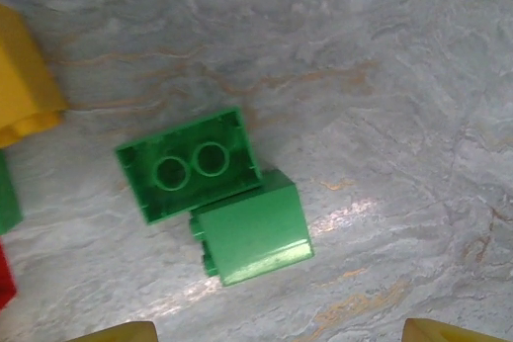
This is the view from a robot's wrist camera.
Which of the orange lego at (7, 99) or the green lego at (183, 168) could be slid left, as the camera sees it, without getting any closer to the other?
the orange lego
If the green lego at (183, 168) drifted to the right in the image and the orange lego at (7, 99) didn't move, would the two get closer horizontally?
no
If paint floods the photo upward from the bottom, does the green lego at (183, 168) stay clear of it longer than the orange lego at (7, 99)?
no
